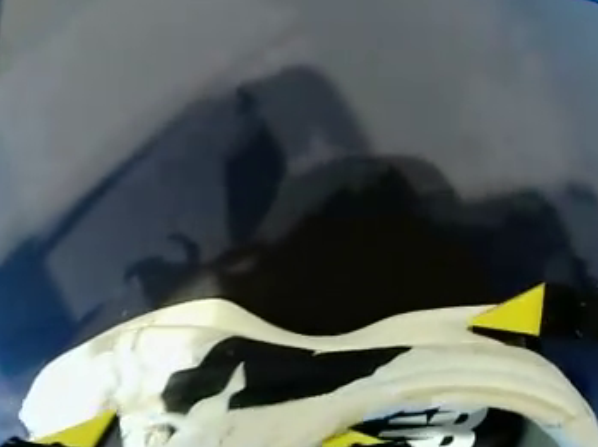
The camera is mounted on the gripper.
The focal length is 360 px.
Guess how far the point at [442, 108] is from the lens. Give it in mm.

176 millimetres

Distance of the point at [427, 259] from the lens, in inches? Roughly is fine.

7 inches

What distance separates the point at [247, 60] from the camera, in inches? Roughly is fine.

7 inches

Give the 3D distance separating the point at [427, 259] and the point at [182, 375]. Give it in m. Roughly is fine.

0.13 metres

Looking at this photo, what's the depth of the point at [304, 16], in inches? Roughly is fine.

7 inches

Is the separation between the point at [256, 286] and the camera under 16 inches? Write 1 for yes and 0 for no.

1

